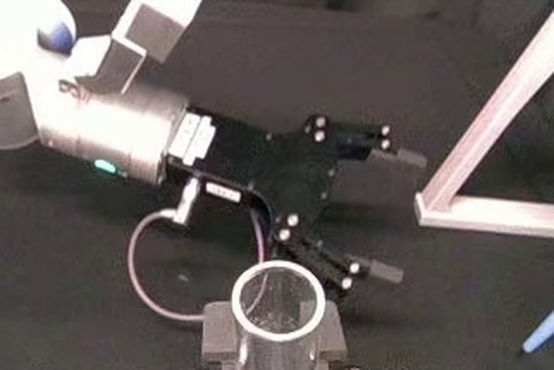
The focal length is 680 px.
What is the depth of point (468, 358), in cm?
44.4
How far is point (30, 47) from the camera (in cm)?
39.7
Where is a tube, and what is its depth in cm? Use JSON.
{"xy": [279, 303], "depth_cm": 14.7}
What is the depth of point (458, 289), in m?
0.490
